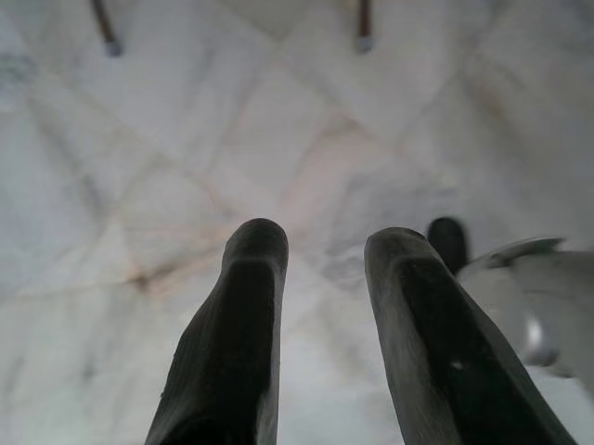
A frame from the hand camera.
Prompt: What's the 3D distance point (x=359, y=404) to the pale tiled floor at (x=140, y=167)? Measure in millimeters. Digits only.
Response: 572

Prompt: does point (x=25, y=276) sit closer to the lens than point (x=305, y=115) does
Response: No

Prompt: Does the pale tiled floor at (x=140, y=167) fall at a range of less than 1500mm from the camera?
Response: Yes

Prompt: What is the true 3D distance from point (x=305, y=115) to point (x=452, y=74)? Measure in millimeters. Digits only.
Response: 247

